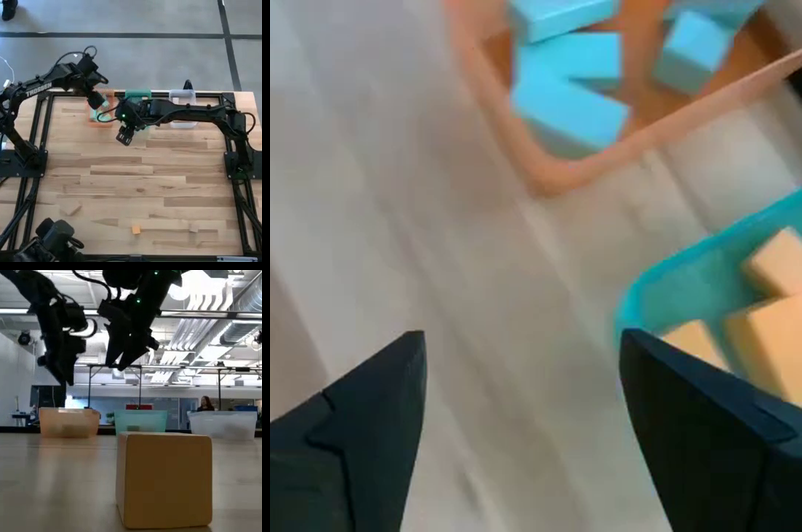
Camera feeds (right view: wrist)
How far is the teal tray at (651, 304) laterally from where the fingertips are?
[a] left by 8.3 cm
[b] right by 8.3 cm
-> b
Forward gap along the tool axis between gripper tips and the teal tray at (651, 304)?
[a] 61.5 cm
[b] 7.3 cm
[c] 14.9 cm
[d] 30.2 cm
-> c
